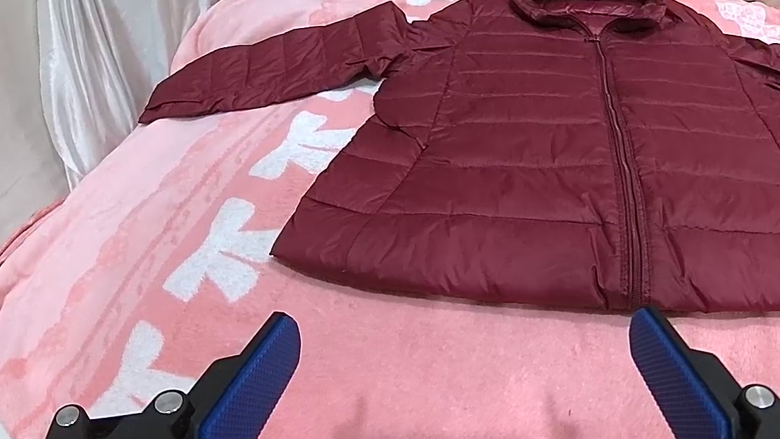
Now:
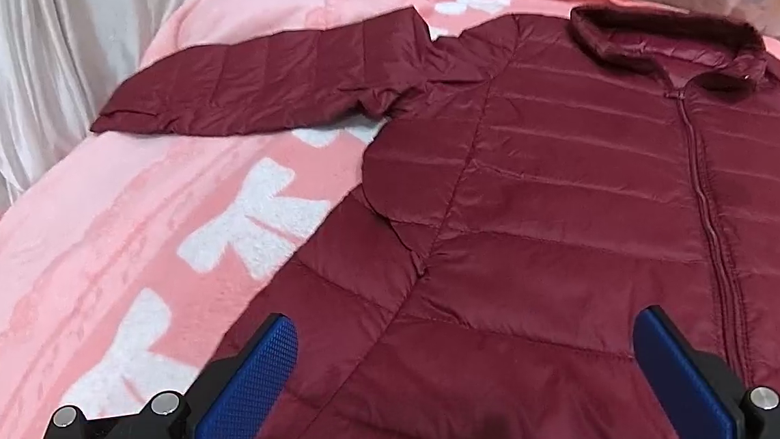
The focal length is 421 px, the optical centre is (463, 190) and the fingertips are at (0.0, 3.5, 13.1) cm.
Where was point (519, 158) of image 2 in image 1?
[478, 86]
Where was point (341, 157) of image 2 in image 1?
[358, 103]
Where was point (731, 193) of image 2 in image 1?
[635, 96]
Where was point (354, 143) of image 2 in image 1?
[365, 95]
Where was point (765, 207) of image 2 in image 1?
[660, 98]
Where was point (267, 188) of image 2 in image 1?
[309, 128]
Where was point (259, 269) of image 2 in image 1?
[315, 168]
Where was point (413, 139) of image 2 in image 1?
[406, 84]
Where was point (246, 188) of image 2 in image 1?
[293, 130]
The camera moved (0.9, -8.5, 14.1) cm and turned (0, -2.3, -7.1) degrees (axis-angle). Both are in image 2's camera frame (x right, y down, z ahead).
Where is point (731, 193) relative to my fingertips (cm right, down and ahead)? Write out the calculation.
Same point in image 1: (635, 96)
Lens distortion: too large to triangulate
Depth by eye ≈ 26.3 cm
Right of the camera ≈ 19.6 cm
Down from the camera ≈ 0.2 cm
From the fingertips = (right, down, depth) - fingertips = (19.6, 0.2, 26.3) - (0.0, 3.5, 13.1) = (19.6, -3.3, 13.2) cm
Between the fingers? no
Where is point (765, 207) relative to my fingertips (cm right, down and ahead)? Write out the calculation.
Same point in image 1: (660, 98)
Lens distortion: too large to triangulate
Depth by eye ≈ 24.9 cm
Right of the camera ≈ 22.0 cm
Down from the camera ≈ 1.2 cm
From the fingertips = (right, down, depth) - fingertips = (22.0, 1.2, 24.9) - (0.0, 3.5, 13.1) = (22.0, -2.3, 11.8) cm
Between the fingers? no
